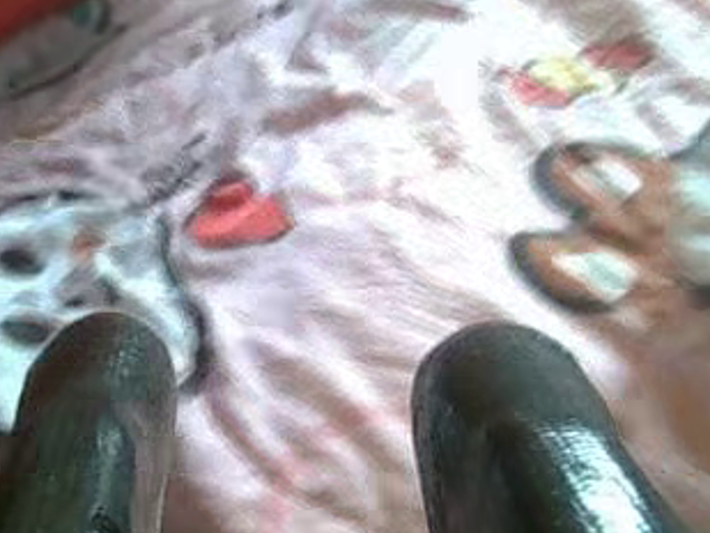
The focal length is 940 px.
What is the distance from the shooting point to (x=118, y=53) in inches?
27.12

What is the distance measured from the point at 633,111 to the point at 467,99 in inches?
4.03

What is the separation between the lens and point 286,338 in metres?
0.430

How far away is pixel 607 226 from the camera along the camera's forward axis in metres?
0.522

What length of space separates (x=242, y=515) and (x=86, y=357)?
273 millimetres

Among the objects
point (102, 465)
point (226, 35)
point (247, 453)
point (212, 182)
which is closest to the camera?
point (102, 465)

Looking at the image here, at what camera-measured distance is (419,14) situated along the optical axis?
0.716 metres

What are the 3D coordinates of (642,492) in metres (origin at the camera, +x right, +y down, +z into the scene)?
(0.021, 0.017, 0.070)

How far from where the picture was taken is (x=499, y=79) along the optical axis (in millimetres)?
653

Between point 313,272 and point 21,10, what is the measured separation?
1.070ft

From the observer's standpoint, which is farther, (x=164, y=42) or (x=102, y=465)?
(x=164, y=42)

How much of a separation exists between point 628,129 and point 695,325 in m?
0.258

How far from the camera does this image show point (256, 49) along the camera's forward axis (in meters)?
0.631

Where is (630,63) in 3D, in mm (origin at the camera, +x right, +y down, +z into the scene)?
(186, -138, 677)

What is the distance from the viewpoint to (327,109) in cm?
60.0

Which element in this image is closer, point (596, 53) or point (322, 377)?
point (322, 377)

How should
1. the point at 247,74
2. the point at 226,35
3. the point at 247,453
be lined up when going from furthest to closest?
the point at 226,35 → the point at 247,74 → the point at 247,453

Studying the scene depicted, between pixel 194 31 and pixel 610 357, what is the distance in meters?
0.419

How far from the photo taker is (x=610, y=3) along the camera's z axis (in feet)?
2.441

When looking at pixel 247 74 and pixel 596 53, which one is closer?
pixel 247 74

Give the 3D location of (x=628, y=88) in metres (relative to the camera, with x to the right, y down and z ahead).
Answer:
(0.176, -0.116, 0.647)

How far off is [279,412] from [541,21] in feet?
1.493

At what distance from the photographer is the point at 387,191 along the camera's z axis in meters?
0.534
